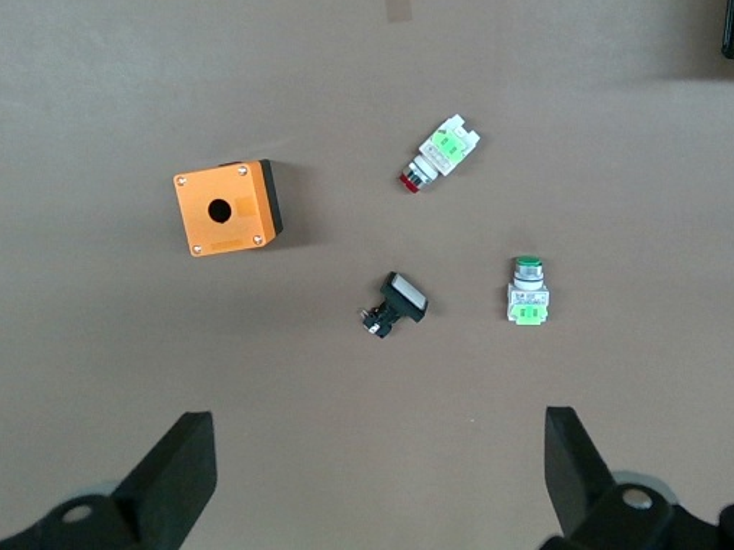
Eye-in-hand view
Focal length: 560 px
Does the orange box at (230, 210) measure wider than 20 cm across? No.
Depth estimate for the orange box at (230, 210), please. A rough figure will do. The camera is 0.51 m from the orange box at (230, 210).
